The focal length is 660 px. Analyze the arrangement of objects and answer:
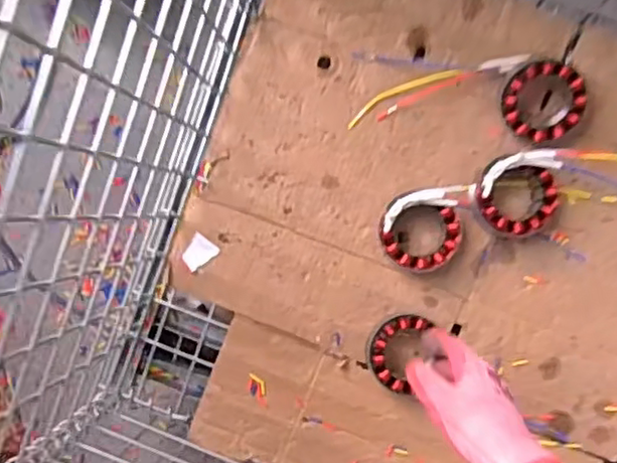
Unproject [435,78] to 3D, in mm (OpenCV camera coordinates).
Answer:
(137, -167, 723)

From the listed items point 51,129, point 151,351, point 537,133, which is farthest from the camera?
point 51,129

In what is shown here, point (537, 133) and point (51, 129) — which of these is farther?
point (51, 129)

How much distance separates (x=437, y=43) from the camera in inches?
28.86

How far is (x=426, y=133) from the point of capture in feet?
2.425

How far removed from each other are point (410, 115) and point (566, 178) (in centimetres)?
18.0

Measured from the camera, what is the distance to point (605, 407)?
0.726 metres

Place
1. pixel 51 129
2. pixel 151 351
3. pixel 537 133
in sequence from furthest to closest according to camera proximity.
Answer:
pixel 51 129 → pixel 151 351 → pixel 537 133

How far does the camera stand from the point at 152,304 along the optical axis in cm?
77.0

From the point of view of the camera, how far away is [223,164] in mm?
751

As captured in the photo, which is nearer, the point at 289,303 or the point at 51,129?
the point at 289,303

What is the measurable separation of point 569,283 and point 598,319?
0.050 m

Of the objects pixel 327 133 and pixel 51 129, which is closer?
pixel 327 133

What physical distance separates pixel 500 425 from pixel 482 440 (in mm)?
17

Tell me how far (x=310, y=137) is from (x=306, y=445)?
0.348 meters

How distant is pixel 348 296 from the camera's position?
0.747m

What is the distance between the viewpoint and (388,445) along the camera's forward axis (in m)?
0.741

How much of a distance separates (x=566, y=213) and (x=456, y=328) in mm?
171

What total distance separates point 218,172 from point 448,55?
0.940ft

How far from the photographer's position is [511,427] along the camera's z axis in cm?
45.5

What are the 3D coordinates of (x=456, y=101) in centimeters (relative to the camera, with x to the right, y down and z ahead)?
(16.2, -14.3, 73.0)

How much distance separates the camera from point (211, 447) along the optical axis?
742 mm

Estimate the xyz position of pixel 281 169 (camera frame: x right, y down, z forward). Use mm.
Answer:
(-31, -70, 747)
